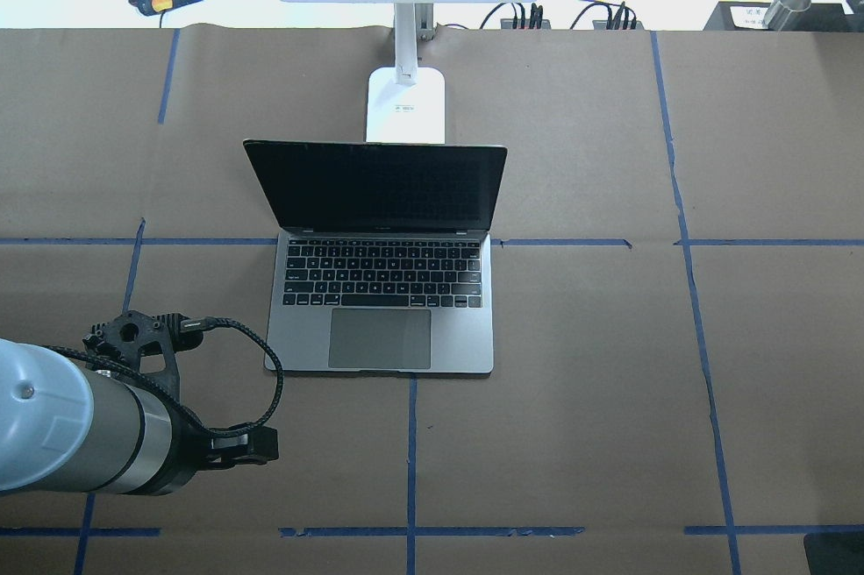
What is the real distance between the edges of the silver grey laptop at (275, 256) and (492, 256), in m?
0.31
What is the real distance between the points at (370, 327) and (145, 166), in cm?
44.1
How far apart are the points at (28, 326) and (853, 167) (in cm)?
123.4
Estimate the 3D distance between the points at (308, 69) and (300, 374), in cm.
52.1
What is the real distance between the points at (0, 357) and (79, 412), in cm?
4.9
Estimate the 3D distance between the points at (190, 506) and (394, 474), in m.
0.26
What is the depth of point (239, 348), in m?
0.83
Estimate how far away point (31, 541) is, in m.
0.74
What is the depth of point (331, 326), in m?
0.84
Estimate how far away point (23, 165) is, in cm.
93.7
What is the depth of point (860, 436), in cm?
79.9
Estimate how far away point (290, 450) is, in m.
0.79
